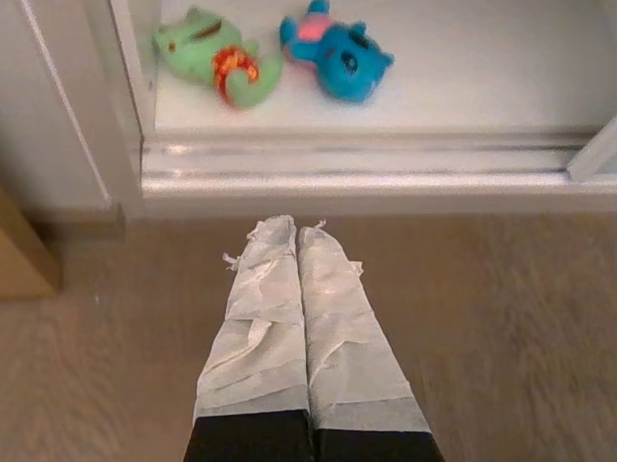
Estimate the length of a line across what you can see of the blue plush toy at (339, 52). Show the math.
Physical size ≈ 15.3 cm
Opposite edges: (303, 17), (375, 86)
Size in pixels = sqrt((375 - 303)^2 + (86 - 17)^2) = 100 px
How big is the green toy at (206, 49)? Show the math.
Physical size ≈ 18.2 cm
Opposite edges: (166, 24), (271, 91)
Size in pixels = sqrt((271 - 166)^2 + (91 - 24)^2) = 125 px
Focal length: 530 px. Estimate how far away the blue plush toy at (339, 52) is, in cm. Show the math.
Distance from the camera = focal length * physical size / size in pixels = 530 * 15.3 / 100 = 81.1 cm
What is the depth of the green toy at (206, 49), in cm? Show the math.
Distance from the camera = focal length * physical size / size in pixels = 530 * 18.2 / 125 = 77.2 cm
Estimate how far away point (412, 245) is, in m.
0.812
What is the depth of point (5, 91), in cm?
53.8
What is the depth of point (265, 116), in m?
0.805
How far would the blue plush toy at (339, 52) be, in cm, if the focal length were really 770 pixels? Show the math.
Distance from the camera = focal length * physical size / size in pixels = 770 * 15.3 / 100 = 117.8 cm
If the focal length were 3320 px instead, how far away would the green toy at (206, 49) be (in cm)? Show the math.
Distance from the camera = focal length * physical size / size in pixels = 3320 * 18.2 / 125 = 483.4 cm
